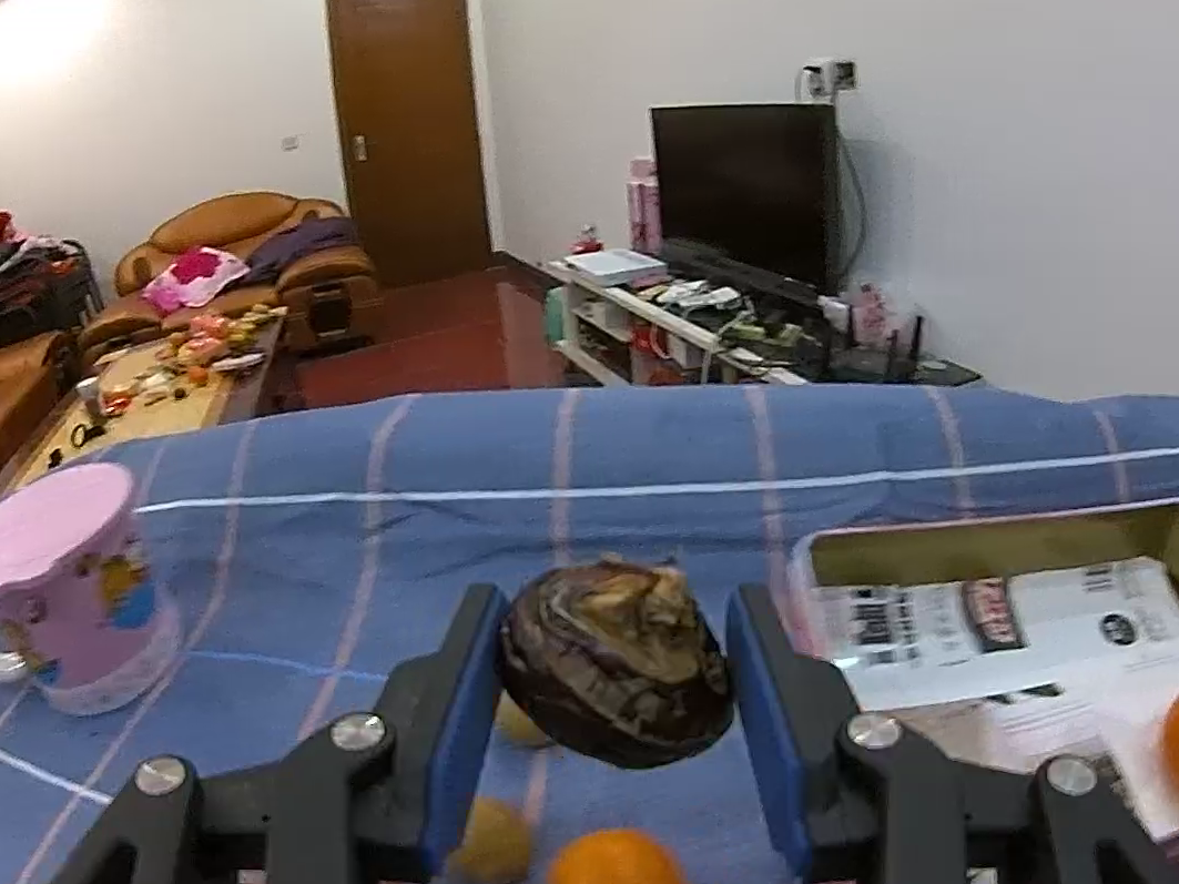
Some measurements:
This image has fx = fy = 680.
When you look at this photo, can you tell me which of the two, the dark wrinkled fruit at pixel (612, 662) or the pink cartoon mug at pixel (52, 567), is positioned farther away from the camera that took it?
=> the pink cartoon mug
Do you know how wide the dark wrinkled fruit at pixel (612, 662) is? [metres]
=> roughly 0.032 metres
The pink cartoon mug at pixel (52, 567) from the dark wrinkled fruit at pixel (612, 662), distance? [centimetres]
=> roughly 23.4 centimetres
